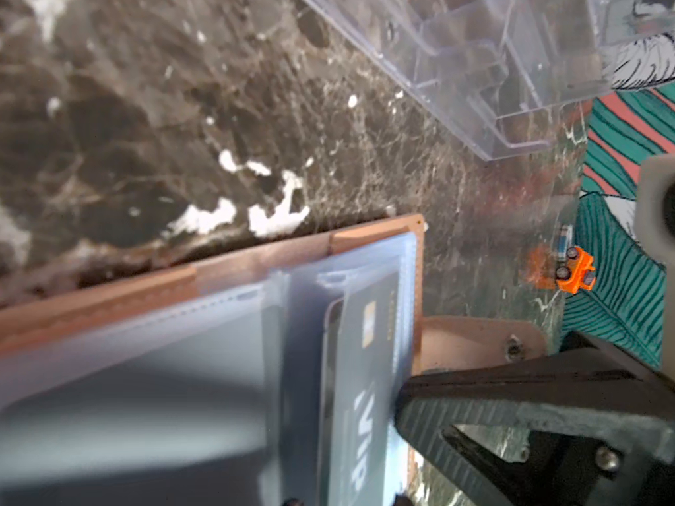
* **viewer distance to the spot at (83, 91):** 70 mm
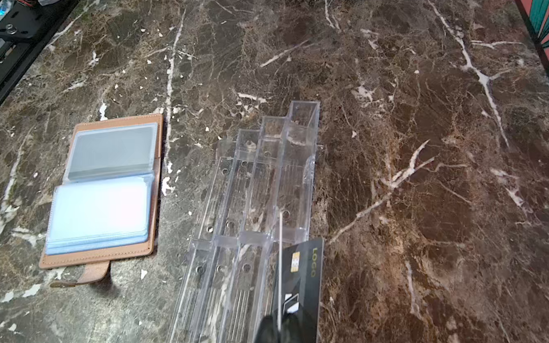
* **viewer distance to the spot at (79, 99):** 358 mm
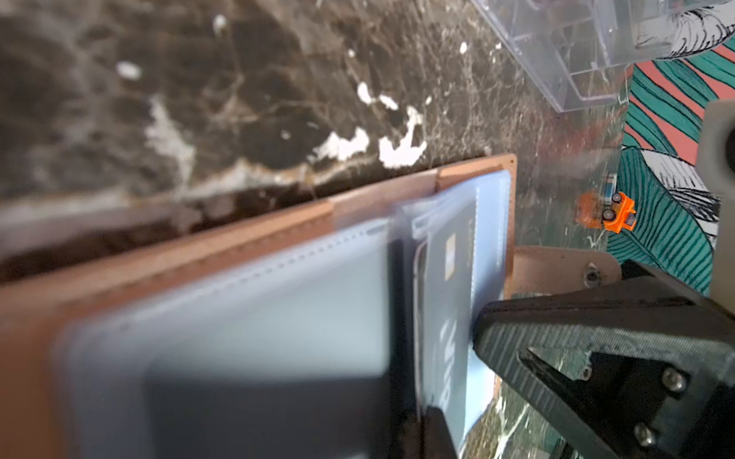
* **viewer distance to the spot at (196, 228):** 62 mm
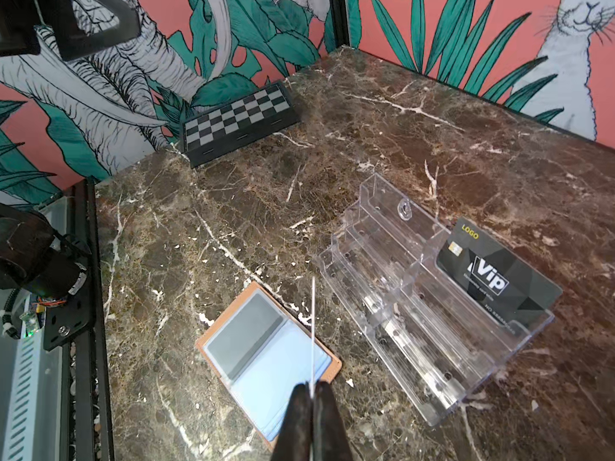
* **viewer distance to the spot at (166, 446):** 306 mm
